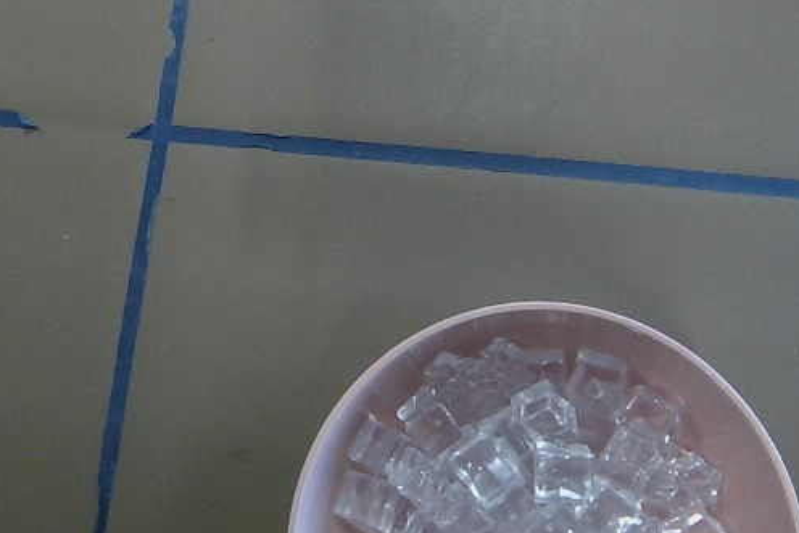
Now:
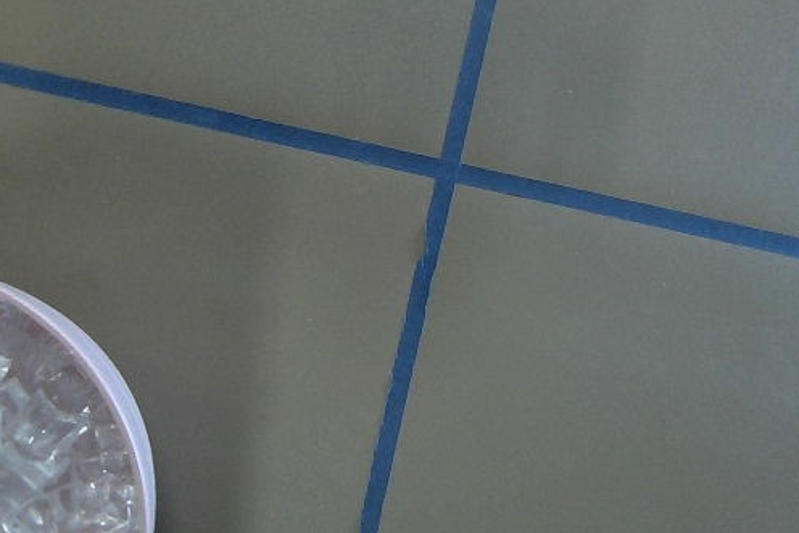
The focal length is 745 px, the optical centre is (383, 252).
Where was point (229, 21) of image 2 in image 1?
[674, 94]
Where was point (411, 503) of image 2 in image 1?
out of view
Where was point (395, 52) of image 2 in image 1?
out of view
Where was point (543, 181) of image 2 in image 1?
out of view
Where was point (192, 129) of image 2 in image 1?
[656, 191]
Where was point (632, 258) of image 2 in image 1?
out of view
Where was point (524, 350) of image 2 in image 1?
out of view
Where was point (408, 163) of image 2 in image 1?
out of view
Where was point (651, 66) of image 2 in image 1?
out of view
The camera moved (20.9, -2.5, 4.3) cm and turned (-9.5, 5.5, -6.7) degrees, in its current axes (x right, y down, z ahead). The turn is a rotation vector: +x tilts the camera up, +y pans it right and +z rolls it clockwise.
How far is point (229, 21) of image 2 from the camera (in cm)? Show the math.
Match in image 1: (674, 94)
Lens distortion: small
With the camera's turn undone = (674, 94) rotated by (9.5, -5.5, 6.7) degrees = (629, -1)
Shift in x = 629 − 229 = 400 px
Pixels from centre = 629 − 383 = 246 px
Depth = (focal length × move right − pixels from centre × move ahead) / shift = (745 × 20.9 − 246 × 4.3) / 400 = (15570.5 − 1057.8) / 400 = 14512.7 / 400 = 36.3 cm
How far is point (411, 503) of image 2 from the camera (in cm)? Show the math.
Match in image 1: out of view, so can't triangulate
Depth ≈ 37.3 cm
